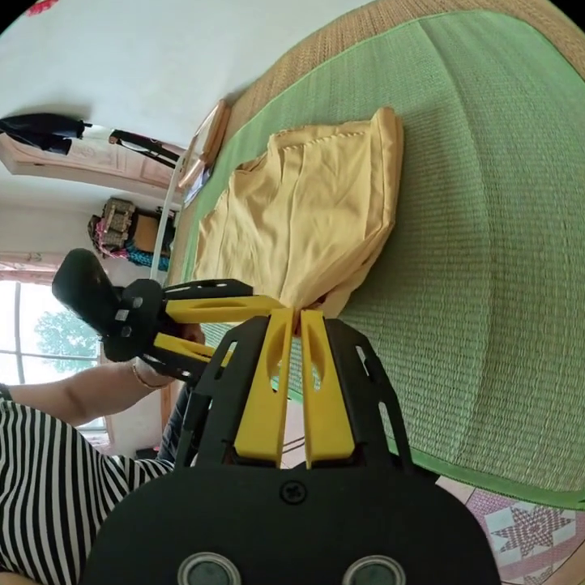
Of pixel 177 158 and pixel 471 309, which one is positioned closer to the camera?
pixel 471 309

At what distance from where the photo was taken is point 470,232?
22.9 centimetres

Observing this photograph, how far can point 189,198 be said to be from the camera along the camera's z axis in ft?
4.167

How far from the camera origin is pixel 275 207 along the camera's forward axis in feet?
1.787

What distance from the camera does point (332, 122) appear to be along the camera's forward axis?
0.447 m

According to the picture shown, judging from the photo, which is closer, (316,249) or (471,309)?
(471,309)

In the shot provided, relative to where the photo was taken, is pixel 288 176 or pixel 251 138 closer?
pixel 288 176

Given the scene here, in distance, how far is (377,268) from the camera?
32.6 centimetres

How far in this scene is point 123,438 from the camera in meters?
3.192

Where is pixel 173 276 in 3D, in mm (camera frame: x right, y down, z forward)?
(-724, -109, 1287)

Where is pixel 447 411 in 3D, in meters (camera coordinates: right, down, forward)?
(0.188, 0.137, 0.209)

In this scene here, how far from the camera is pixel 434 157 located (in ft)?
0.877

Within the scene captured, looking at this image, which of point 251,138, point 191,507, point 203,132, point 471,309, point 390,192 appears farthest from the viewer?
point 203,132

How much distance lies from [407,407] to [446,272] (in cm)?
18.2

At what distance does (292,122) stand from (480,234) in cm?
59.7

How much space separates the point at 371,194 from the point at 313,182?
6.63 inches

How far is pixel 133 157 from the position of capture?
1747 mm

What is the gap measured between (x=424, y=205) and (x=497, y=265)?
13.2 cm

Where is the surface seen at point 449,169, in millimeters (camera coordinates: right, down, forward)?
(216, -179, 250)

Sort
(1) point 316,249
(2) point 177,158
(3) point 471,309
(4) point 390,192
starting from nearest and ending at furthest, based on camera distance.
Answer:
(3) point 471,309
(4) point 390,192
(1) point 316,249
(2) point 177,158

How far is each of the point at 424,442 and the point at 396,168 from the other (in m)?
0.386

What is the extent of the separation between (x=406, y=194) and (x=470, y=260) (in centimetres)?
13.8

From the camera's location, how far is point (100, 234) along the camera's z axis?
2.399 m
